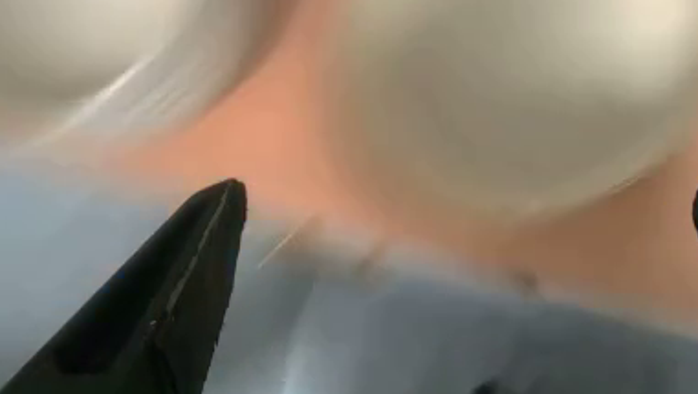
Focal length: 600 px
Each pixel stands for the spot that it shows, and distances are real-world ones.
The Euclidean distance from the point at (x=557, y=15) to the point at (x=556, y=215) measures 9.0 centimetres.
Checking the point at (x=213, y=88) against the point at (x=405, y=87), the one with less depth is the point at (x=405, y=87).
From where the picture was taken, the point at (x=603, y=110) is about 22.6 centimetres away.
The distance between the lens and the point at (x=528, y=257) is 21.9 centimetres.
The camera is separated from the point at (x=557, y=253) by 21.5 centimetres.
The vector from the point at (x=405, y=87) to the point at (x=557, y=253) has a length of 10.3 centimetres.
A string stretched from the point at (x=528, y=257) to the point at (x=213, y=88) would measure 18.4 centimetres.
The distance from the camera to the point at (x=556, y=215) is 22.1 centimetres.
